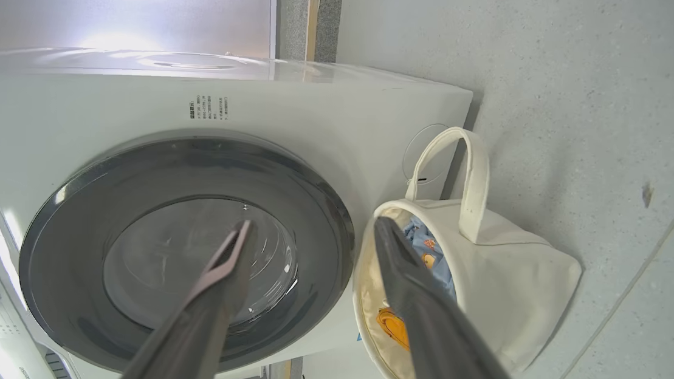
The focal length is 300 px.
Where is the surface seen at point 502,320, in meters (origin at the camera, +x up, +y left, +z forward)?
(-0.156, -0.196, 0.369)

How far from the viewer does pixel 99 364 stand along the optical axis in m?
0.441

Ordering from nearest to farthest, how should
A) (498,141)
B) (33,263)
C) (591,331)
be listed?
(33,263)
(591,331)
(498,141)

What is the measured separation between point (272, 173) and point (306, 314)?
305 millimetres

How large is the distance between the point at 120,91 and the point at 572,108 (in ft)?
1.868

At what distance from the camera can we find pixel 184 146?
334 millimetres

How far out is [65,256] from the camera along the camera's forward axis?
35.1cm

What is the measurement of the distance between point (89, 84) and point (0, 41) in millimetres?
930

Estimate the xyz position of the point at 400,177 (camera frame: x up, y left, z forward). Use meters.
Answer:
(0.022, -0.109, 0.535)

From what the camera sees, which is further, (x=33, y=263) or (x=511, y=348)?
(x=511, y=348)

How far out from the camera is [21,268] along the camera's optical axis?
0.330m

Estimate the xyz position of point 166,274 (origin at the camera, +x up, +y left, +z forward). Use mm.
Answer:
(-143, 289, 486)

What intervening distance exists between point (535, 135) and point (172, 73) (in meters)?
0.514

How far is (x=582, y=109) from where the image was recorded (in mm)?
397

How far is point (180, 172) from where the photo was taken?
0.357m

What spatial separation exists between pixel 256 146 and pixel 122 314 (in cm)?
37.3

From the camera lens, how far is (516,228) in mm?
427

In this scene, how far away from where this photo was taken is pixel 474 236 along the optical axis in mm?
359

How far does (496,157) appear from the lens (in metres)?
0.520

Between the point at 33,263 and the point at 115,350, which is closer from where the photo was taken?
the point at 33,263

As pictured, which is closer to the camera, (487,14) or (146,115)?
(146,115)

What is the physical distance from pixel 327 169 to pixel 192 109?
21.1 centimetres

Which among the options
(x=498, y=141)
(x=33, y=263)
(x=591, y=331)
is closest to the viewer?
(x=33, y=263)
